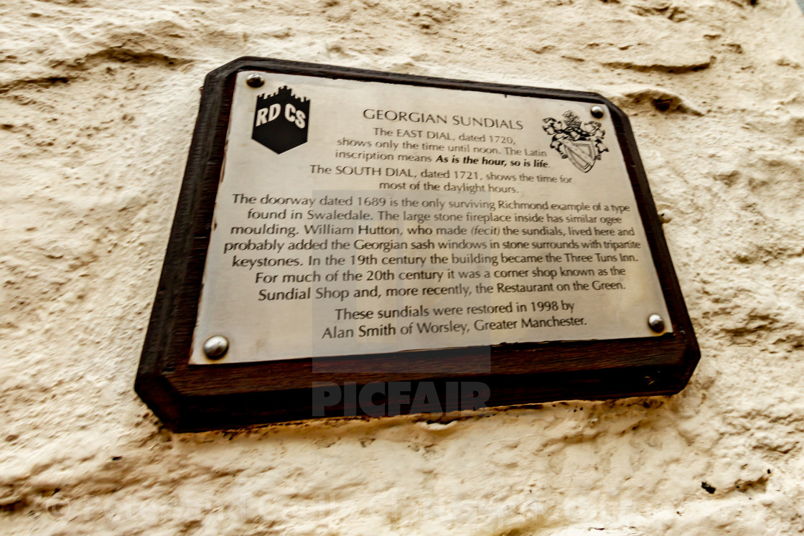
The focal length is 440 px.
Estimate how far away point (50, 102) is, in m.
0.34
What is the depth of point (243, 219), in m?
0.29
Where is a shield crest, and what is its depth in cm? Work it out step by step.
Pixel: (576, 140)
Endpoints: (546, 118), (600, 158)
Apparent size = √((600 - 546)² + (158 - 118)²) = 67 px
Real size ≈ 5.7 cm
Depth = focal length × real size / apparent size = 440 × 5.7 / 67 = 37.4 cm
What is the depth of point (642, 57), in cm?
47.0
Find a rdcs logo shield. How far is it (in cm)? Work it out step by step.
Pixel: (281, 120)
Endpoints: (273, 151), (288, 88)
Apparent size = √((288 - 273)² + (151 - 88)²) = 65 px
Real size ≈ 4.8 cm
Depth = focal length × real size / apparent size = 440 × 4.8 / 65 = 32.5 cm
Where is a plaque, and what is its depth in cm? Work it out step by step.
Pixel: (405, 250)
Endpoints: (168, 255), (667, 250)
Apparent size = √((667 - 168)² + (255 - 250)²) = 499 px
Real size ≈ 34.4 cm
Depth = focal length × real size / apparent size = 440 × 34.4 / 499 = 30.3 cm
